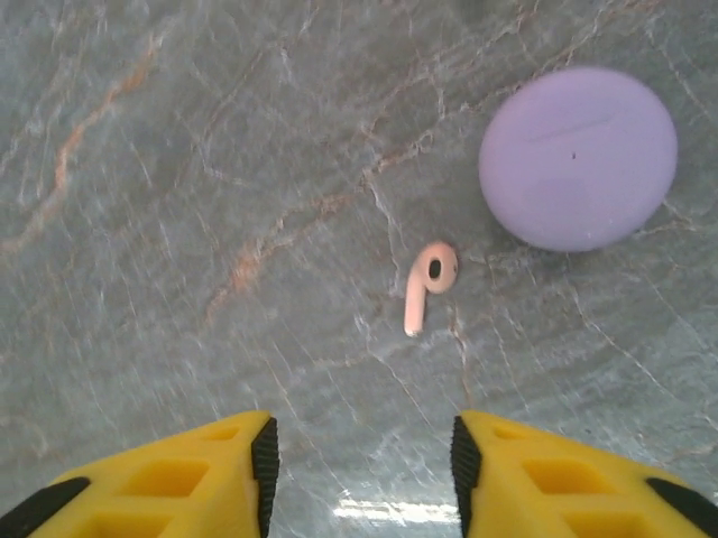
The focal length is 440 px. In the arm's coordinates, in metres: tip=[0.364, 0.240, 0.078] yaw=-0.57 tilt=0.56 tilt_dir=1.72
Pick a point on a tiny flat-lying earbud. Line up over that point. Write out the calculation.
Tiny flat-lying earbud: at (431, 280)
Going straight down, the gripper lands at: (433, 360)
Gap right in the picture ~ 0.003 m
Gap up in the picture ~ 0.029 m
Picture right, in the arm's axes = (cos(yaw), sin(yaw)) = (cos(-0.57), sin(-0.57)) = (0.842, -0.540)
Picture up, in the arm's axes = (-sin(yaw), cos(yaw)) = (0.540, 0.842)
Move = gap right * picture right + gap up * picture up = 0.003 * (0.842, -0.540) + 0.029 * (0.540, 0.842) = (0.018, 0.023) m
Goal = tip + move = (0.364, 0.240) + (0.018, 0.023) = (0.382, 0.263) m
Distance to move = sqrt(0.018**2 + 0.023**2) = 0.029 m
Lined up before moving (within 0.02 m)? 0.029 >= 0.02, so no
